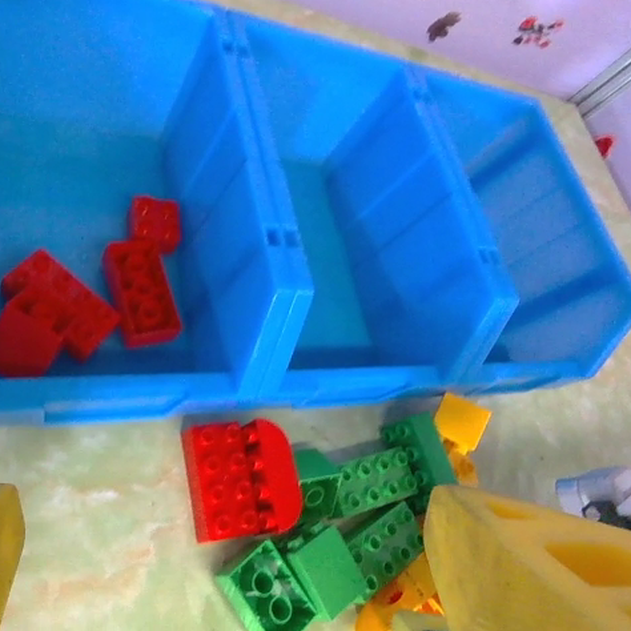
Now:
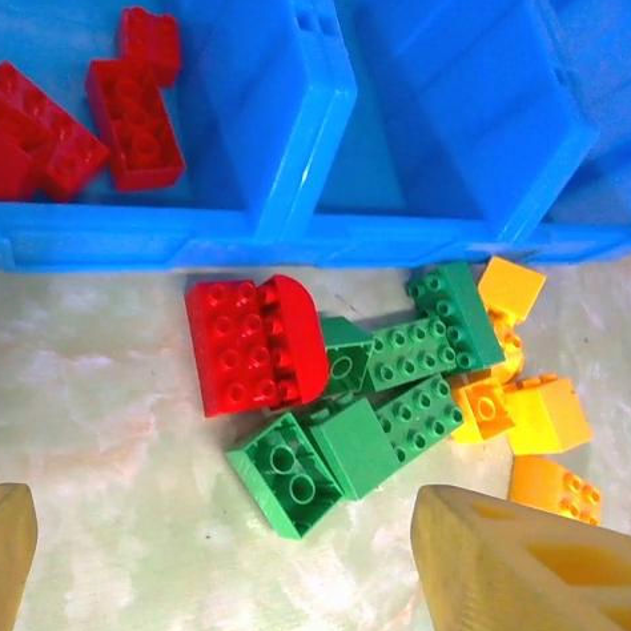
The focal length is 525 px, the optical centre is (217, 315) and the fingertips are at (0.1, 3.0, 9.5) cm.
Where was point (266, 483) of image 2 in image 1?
[249, 606]
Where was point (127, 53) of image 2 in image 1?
[136, 234]
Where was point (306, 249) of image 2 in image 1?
[282, 399]
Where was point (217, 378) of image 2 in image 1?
[207, 510]
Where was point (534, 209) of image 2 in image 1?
[474, 356]
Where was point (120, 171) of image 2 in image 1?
[129, 332]
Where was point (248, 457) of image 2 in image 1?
[233, 582]
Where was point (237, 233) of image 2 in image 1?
[223, 392]
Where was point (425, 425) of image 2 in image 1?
[391, 552]
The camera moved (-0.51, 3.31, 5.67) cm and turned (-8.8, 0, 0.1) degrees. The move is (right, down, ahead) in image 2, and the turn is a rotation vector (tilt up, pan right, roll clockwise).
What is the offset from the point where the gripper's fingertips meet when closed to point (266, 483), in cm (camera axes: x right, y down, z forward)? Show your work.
In image 1: (249, 606)
Lens distortion: small, but the shift is too small to rely on once the turn is undone
Depth by eye ~ 23.0 cm
Right of the camera = (x - centre x) * depth / focal length = (266 - 217) * 23.0 / 525 = 2.1 cm
Down from the camera = (y - centre y) * depth / focal length = (483 - 315) * 23.0 / 525 = 7.4 cm
Offset = (right, down, depth) - fingertips = (2.1, 7.4, 23.0) - (0.1, 3.0, 9.5) = (2.0, 4.4, 13.5) cm
Between the fingers? no
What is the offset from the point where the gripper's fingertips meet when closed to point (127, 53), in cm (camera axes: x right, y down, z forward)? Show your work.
In image 1: (136, 234)
Lens distortion: small
With the camera's turn undone = (136, 234) rotated by (8.8, 0, -0.1) degrees = (133, 149)
Shift in y = 149 - 53 = 96 px
Pixels from centre = 149 - 315 = -166 px
Depth = (focal length * move down - pixels from centre * move ahead) / shift = (525 * 3.31 - (-166) * 5.67) / 96 = (1737.75 - (-941.22)) / 96 = 2678.97 / 96 = 27.9 cm
Right of the camera = (x - centre x) * depth / focal length = (127 - 217) * 27.9 / 525 = -4.8 cm
Down from the camera = (y - centre y) * depth / focal length = (53 - 315) * 27.9 / 525 = -13.9 cm
Offset = (right, down, depth) - fingertips = (-4.8, -13.9, 27.9) - (0.1, 3.0, 9.5) = (-4.9, -16.9, 18.4) cm
Between the fingers? no
